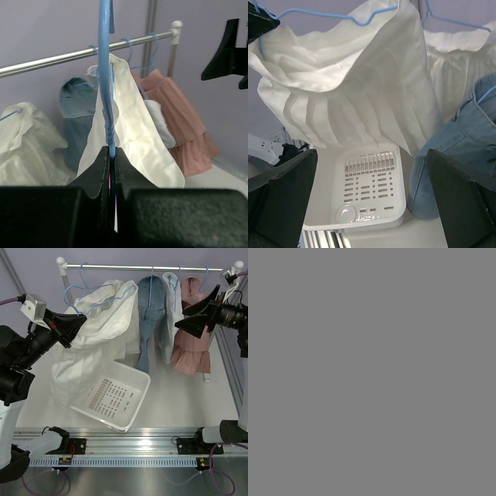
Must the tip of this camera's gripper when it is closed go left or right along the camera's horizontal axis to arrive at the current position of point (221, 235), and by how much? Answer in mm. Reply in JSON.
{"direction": "right", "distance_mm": 22}

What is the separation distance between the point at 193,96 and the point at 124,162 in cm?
87.9

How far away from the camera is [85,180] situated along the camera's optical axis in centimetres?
8.2

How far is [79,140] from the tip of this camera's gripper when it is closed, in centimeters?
48.5

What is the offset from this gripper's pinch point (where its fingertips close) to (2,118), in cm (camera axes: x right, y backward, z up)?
(-28.7, -32.4, 3.4)

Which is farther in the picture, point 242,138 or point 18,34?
point 242,138

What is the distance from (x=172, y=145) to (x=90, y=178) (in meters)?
0.468

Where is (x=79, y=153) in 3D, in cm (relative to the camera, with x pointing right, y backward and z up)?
(-14.3, -64.7, -9.6)

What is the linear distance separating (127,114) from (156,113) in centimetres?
27.5

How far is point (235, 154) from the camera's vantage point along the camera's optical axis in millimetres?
886

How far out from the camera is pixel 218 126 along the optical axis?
34.96 inches

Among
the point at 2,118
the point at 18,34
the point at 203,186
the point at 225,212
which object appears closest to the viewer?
the point at 225,212

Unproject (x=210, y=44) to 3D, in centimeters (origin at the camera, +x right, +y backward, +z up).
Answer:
(32.9, -77.7, 30.4)

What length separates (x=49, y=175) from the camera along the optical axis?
620 millimetres

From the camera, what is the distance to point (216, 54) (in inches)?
14.99

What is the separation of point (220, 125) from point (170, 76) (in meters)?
0.355

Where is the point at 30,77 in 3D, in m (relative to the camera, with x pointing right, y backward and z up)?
(-0.294, -0.622, 0.146)

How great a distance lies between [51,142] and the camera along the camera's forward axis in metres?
0.622

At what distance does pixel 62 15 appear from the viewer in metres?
0.618

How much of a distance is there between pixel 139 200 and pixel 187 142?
57.1 centimetres

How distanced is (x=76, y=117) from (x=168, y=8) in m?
0.625

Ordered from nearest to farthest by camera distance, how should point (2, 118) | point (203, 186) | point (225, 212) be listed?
point (225, 212) < point (2, 118) < point (203, 186)

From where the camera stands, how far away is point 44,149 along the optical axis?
24.51 inches

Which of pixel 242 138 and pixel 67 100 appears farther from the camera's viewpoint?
pixel 242 138

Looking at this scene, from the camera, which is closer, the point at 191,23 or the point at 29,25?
the point at 29,25

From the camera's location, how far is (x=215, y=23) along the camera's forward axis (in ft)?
2.420

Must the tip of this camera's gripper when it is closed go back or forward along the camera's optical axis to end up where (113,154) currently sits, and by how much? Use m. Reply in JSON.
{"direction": "back", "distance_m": 0.027}
